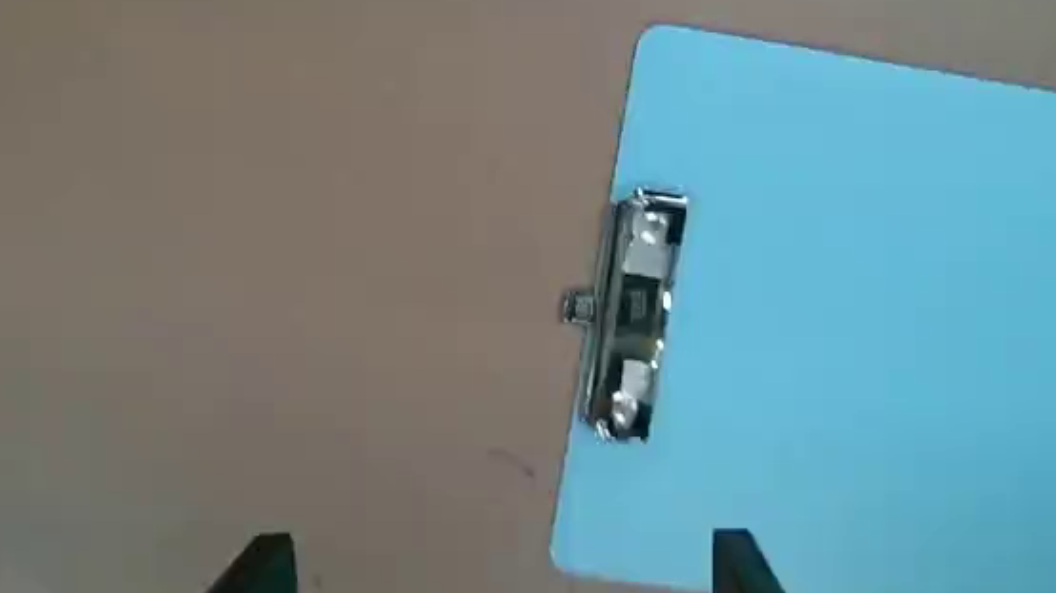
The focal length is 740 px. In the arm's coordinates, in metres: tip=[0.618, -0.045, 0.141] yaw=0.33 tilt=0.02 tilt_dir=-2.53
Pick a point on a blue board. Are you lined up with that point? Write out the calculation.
Blue board: at (912, 370)
Spot straight below the gripper: (537, 376)
Gap right in the image: about 0.150 m
Gap up in the image: about -0.001 m
Image right, in the arm's axes = (cos(yaw), sin(yaw)) = (cos(0.33), sin(0.33)) = (0.946, 0.324)
Image up, in the arm's axes = (-sin(yaw), cos(yaw)) = (-0.324, 0.946)
Move = gap right * image right + gap up * image up = 0.150 * (0.946, 0.324) + (-0.001) * (-0.324, 0.946) = (0.142, 0.048) m
Target = tip + move = (0.618, -0.045) + (0.142, 0.048) = (0.760, 0.003) m
Length of the move = sqrt(0.142^2 + 0.048^2) = 0.150 m
Lined up (within 0.02 m)? 0.150 >= 0.02, so no
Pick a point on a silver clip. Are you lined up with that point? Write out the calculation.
Silver clip: at (622, 309)
Spot straight below the gripper: (537, 376)
Gap right in the image: about 0.033 m
Gap up in the image: about 0.027 m
Image right, in the arm's axes = (cos(yaw), sin(yaw)) = (cos(0.33), sin(0.33)) = (0.946, 0.324)
Image up, in the arm's axes = (-sin(yaw), cos(yaw)) = (-0.324, 0.946)
Move = gap right * image right + gap up * image up = 0.033 * (0.946, 0.324) + 0.027 * (-0.324, 0.946) = (0.022, 0.036) m
Target = tip + move = (0.618, -0.045) + (0.022, 0.036) = (0.640, -0.009) m
Length of the move = sqrt(0.022^2 + 0.036^2) = 0.042 m
Lined up (within 0.02 m)? 0.042 >= 0.02, so no
